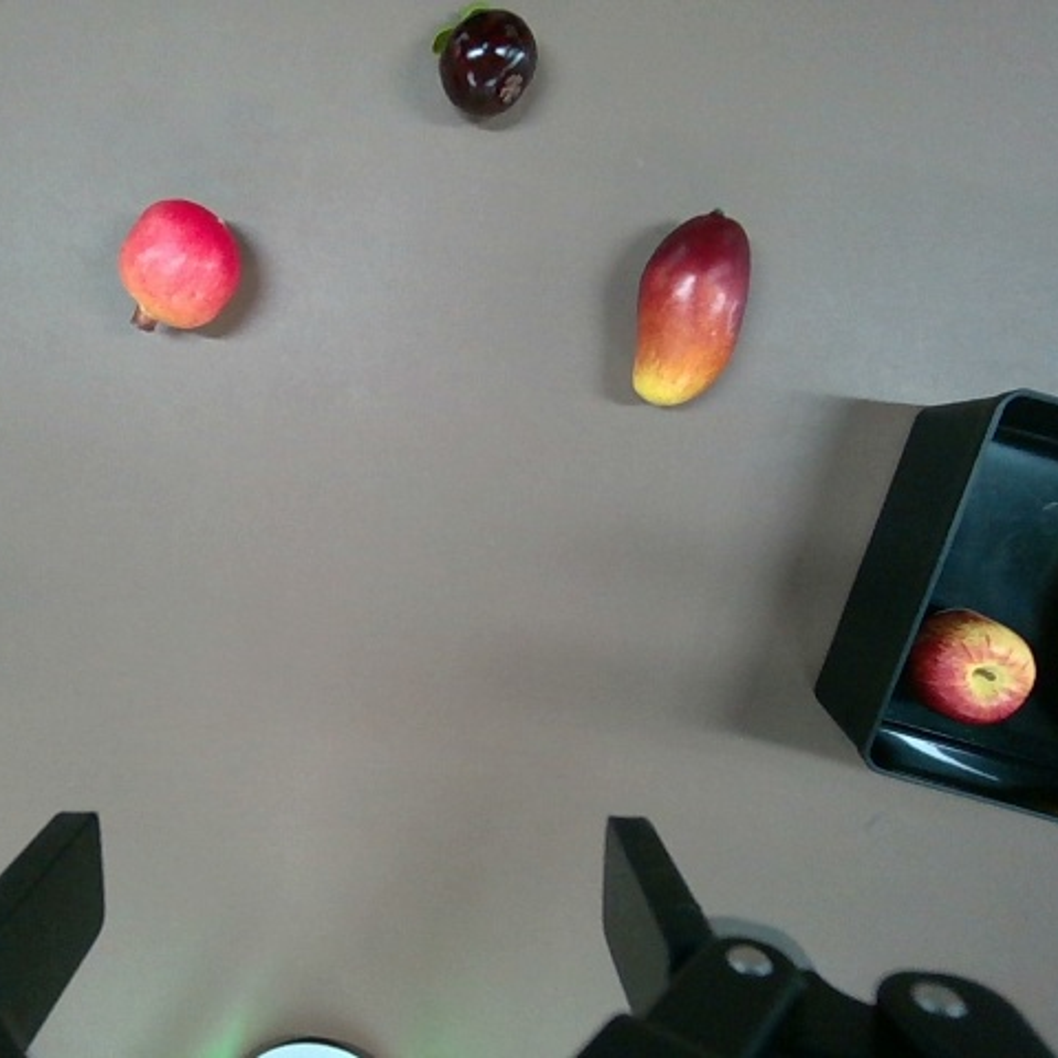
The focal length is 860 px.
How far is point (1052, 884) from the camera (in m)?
0.63
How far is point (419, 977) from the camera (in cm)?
67.6
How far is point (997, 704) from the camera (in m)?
0.55
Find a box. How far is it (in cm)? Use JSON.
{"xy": [929, 574], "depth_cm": 50.5}
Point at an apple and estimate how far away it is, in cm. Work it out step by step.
Position in the image: (975, 666)
Edges: (948, 717), (995, 622)
Size in pixels = sqrt((995 - 948)^2 + (717 - 622)^2) = 106 px
True size ≈ 6.8 cm
Depth = focal length * true size / size in pixels = 860 * 6.8 / 106 = 55.2 cm
